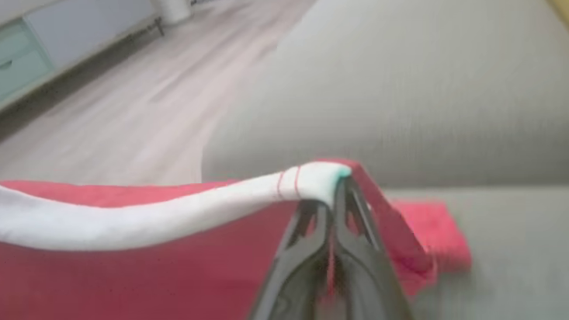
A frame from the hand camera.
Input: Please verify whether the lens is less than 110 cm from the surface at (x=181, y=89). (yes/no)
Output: No
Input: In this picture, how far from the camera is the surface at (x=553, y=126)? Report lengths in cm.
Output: The distance from the camera to the surface at (x=553, y=126) is 37.9 cm.
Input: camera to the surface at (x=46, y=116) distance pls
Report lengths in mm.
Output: Seen from the camera, the surface at (x=46, y=116) lies at a depth of 2217 mm.
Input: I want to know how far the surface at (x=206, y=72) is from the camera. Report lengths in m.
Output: The range from the camera to the surface at (x=206, y=72) is 2.000 m.
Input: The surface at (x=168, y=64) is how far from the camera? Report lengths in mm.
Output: From where the picture was taken, the surface at (x=168, y=64) is about 2365 mm away.
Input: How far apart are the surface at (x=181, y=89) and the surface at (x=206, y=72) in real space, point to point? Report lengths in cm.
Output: From the surface at (x=181, y=89) to the surface at (x=206, y=72) it is 17.5 cm.
